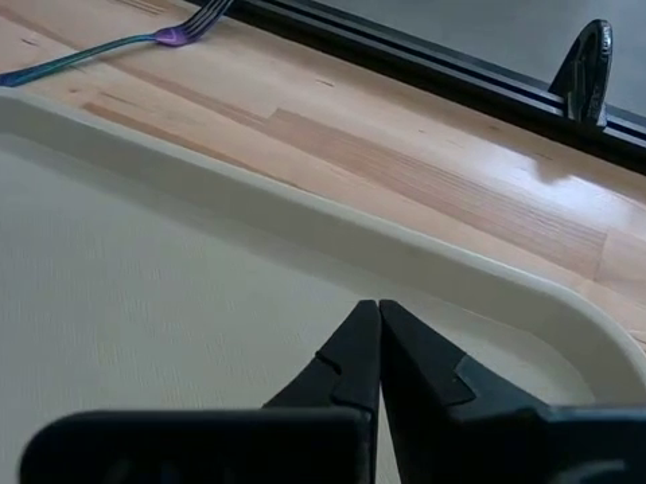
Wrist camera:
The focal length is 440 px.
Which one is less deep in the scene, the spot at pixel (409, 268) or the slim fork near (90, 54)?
The spot at pixel (409, 268), it seems.
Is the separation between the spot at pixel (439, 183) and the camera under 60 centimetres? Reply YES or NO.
YES
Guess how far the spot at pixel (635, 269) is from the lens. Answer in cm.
23.4 centimetres from the camera.
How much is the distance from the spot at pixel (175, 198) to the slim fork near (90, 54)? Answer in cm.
About 16.0 centimetres.
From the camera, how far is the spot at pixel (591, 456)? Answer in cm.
Approximately 3.4 centimetres.
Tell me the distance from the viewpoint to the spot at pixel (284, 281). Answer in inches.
Roughly 9.2 inches.
